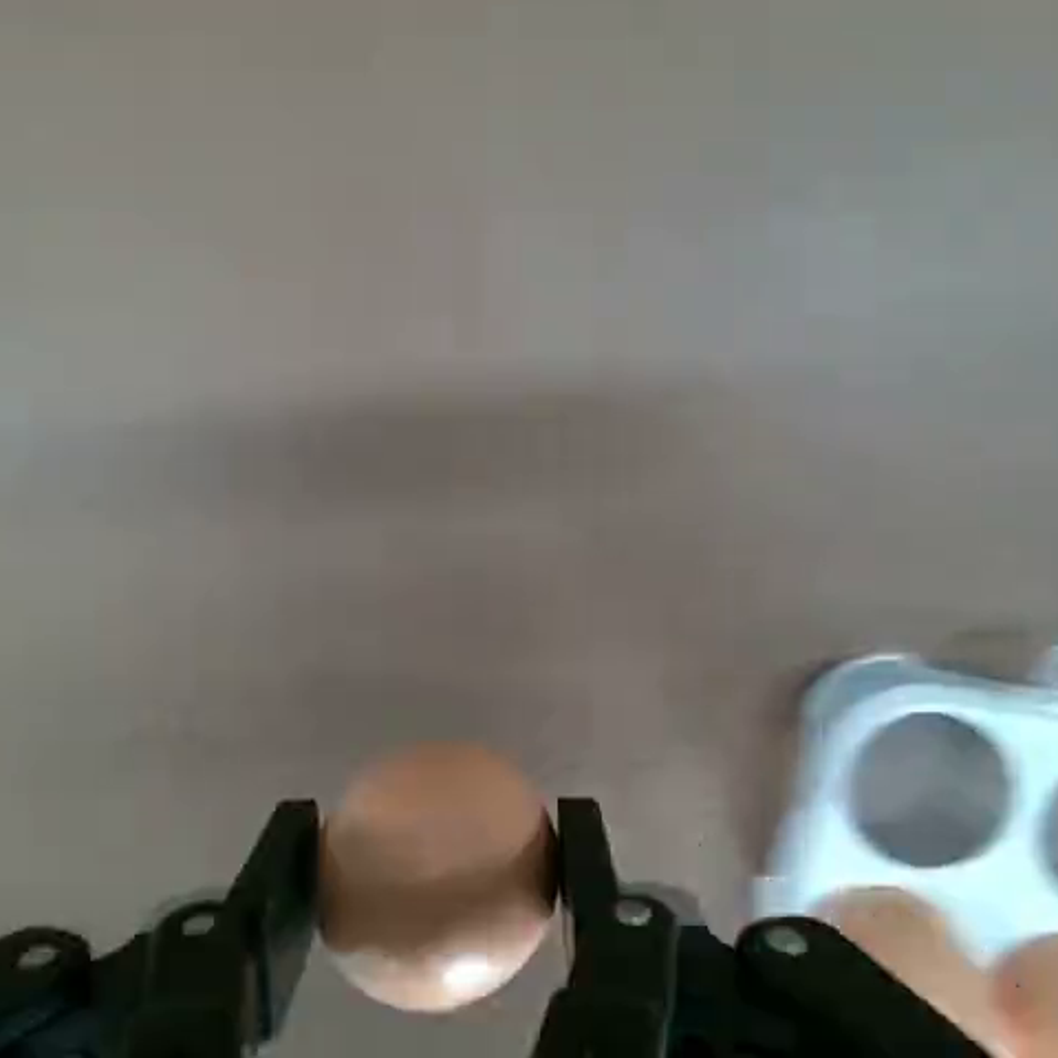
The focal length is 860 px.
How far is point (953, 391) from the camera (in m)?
0.218
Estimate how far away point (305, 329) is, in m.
0.243
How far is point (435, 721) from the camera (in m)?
0.256
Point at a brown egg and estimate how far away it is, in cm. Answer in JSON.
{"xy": [435, 843], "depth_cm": 12.7}
